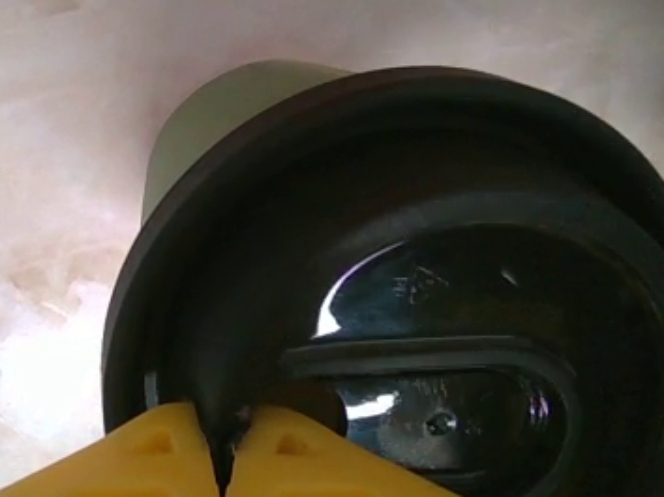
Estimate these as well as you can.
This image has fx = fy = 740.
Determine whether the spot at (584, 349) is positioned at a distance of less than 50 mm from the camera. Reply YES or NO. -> NO
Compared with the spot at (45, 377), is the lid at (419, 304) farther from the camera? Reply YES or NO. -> NO
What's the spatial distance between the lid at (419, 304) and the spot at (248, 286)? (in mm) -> 21 mm
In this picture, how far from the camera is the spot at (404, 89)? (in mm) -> 94 mm
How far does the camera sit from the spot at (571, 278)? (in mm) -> 99 mm
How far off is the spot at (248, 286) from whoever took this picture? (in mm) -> 87 mm
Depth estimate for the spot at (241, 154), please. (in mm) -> 90 mm
